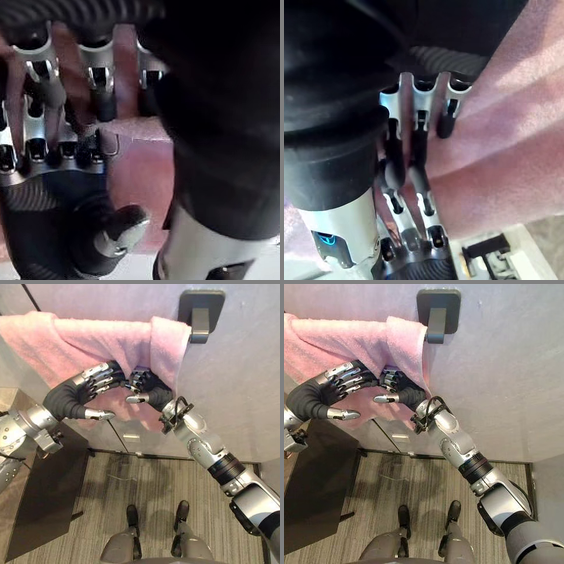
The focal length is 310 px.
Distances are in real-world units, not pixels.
What is the Euclidean distance between the spot at pixel <130, 234> and the spot at pixel <187, 174>? No need to be exact.
Roughly 11 cm
Estimate how far from the lens the spot at pixel <186, 80> is. No need to be exact.
Roughly 6 cm
Is the spot at pixel <90, 68> farther from the camera than the spot at pixel <241, 215>, or is it the other way around?
The spot at pixel <90, 68>
Which is farther from the spot the photo was taken from, the spot at pixel <187, 174> or the spot at pixel <130, 234>?
The spot at pixel <130, 234>
Is the spot at pixel <91, 195> or is the spot at pixel <185, 219> the farther one from the camera?
The spot at pixel <91, 195>
distance the spot at pixel <186, 80> and the spot at pixel <185, 219>
No need to be exact.
Roughly 4 cm
